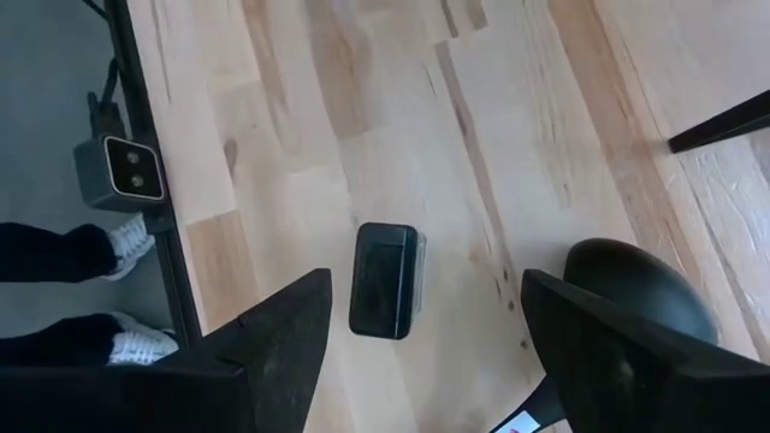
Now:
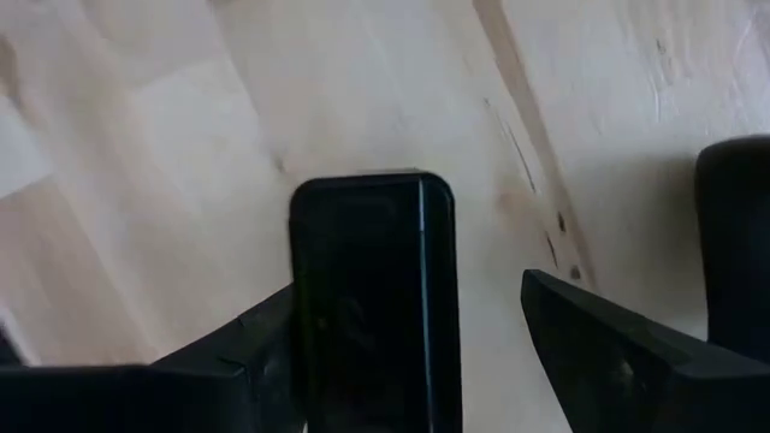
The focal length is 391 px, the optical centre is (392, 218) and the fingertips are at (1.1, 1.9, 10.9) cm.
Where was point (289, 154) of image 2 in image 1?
[361, 216]
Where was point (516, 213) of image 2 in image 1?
[480, 265]
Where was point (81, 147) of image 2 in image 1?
[256, 198]
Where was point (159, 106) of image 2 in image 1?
[301, 183]
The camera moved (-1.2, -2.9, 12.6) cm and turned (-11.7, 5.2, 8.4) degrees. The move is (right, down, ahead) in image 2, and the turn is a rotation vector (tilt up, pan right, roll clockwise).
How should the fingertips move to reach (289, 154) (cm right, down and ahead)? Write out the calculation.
Match in image 1: (361, 216)
Lens distortion: small
With the camera's turn undone = (361, 216) rotated by (11.7, -5.2, -8.4) degrees = (318, 142)
Shift in x = 318 - 289 = 29 px
Pixels from centre = 318 - 392 = -74 px
Depth = (focal length × move right - pixels from centre × move ahead) / shift = (391 × (-1.2) - (-74) × 12.6) / 29 = (-469.2 - (-932.4)) / 29 = 463.2 / 29 = 16.0 cm
Right of the camera = (x - centre x) × depth / focal length = (289 - 392) × 16.0 / 391 = -4.2 cm
Down from the camera = (y - centre y) × depth / focal length = (154 - 218) × 16.0 / 391 = -2.6 cm
Offset = (right, down, depth) - fingertips = (-4.2, -2.6, 16.0) - (1.1, 1.9, 10.9) = (-5.3, -4.5, 5.1) cm
If I closed now, would that point be between the fingertips? no
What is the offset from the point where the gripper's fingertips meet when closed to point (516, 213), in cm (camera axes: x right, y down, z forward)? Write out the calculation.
Match in image 1: (480, 265)
Lens distortion: small
With the camera's turn undone = (480, 265) rotated by (11.7, -5.2, -8.4) degrees = (443, 174)
Shift in x = 443 - 516 = -73 px
Pixels from centre = 443 - 392 = 51 px
Depth = (focal length × move right - pixels from centre × move ahead) / shift = (391 × (-1.2) - 51 × 12.6) / (-73) = (-469.2 - 642.6) / (-73) = -1111.8 / (-73) = 15.2 cm
Right of the camera = (x - centre x) × depth / focal length = (516 - 392) × 15.2 / 391 = 4.8 cm
Down from the camera = (y - centre y) × depth / focal length = (213 - 218) × 15.2 / 391 = -0.2 cm
Offset = (right, down, depth) - fingertips = (4.8, -0.2, 15.2) - (1.1, 1.9, 10.9) = (3.7, -2.1, 4.3) cm
If I closed now, would that point be between the fingertips? no
